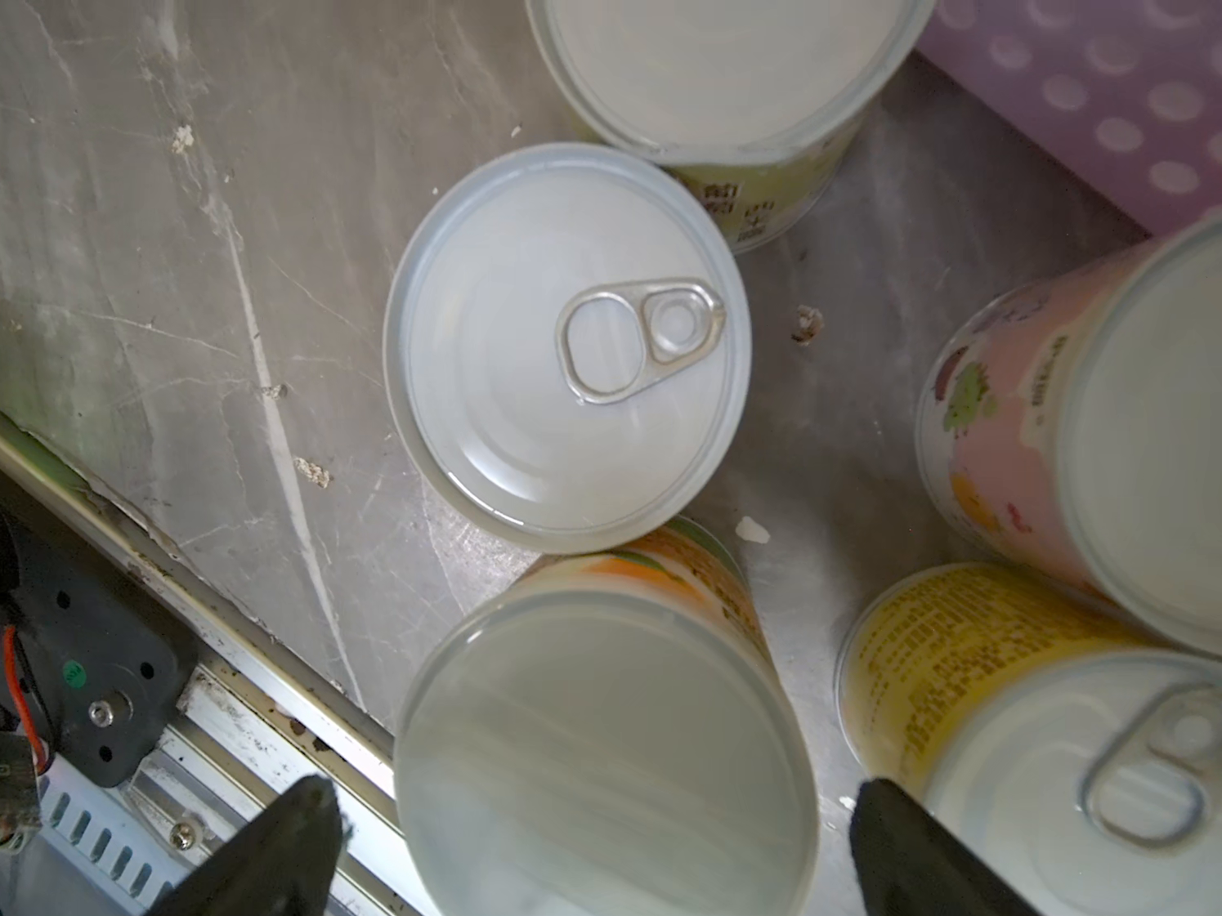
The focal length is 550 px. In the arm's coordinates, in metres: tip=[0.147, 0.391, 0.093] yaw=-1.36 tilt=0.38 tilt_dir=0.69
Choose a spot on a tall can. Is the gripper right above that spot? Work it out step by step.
Tall can: at (608, 802)
Going straight down, the gripper lands at: (588, 806)
Error right in the image ≈ 0.004 m
Error up in the image ≈ 0.002 m
Image right, in the arm's axes = (cos(yaw), sin(yaw)) = (cos(-1.36), sin(-1.36)) = (0.209, -0.978)
Image up, in the arm's axes = (-sin(yaw), cos(yaw)) = (0.978, 0.209)
Move = error right × image right + error up × image up = 0.004 × (0.209, -0.978) + 0.002 × (0.978, 0.209) = (0.003, -0.003) m
New position = tip + move = (0.147, 0.391) + (0.003, -0.003) = (0.150, 0.388) m
Length of the move = √(0.003² + (-0.003)²) = 0.004 m
Lined up (within 0.02 m)? 0.004 < 0.02, so yes
